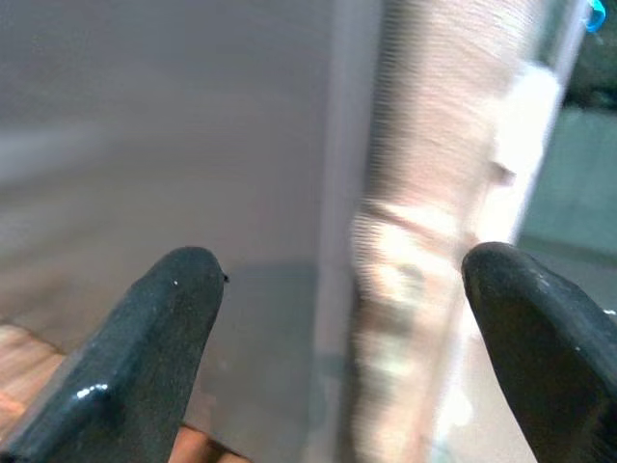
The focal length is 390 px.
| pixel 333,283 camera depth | 21 centimeters |
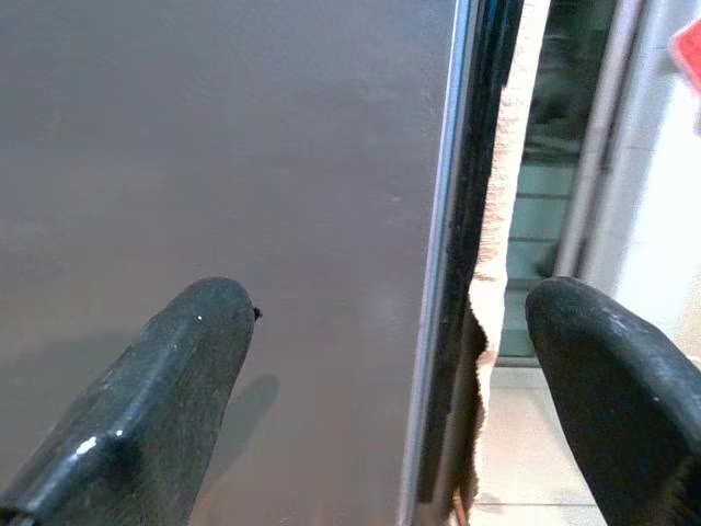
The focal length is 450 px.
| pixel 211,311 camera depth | 8 centimeters |
